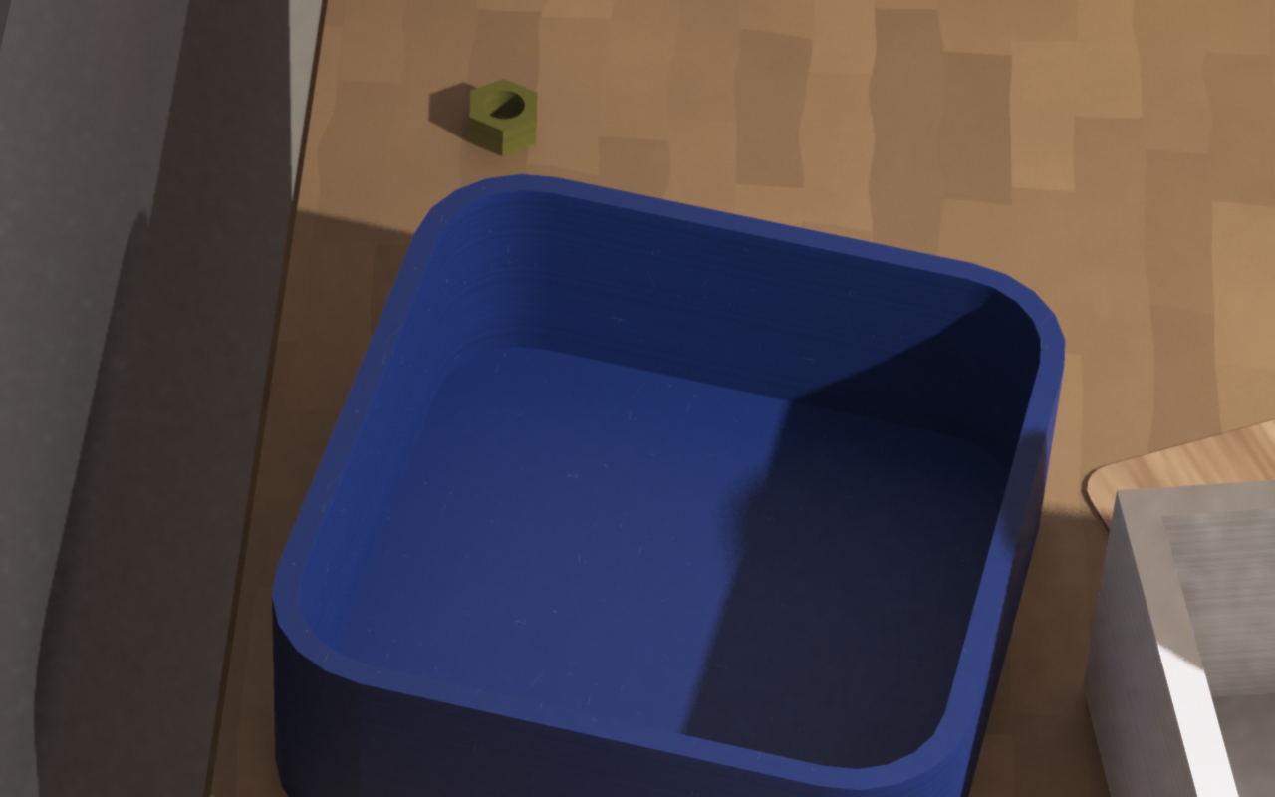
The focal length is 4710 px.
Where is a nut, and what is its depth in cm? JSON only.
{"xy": [504, 105], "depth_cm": 136.1}
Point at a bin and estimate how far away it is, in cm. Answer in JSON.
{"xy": [664, 511], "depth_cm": 125.6}
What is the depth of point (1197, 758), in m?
1.11
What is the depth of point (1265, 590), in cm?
118.8
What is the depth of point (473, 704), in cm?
112.9
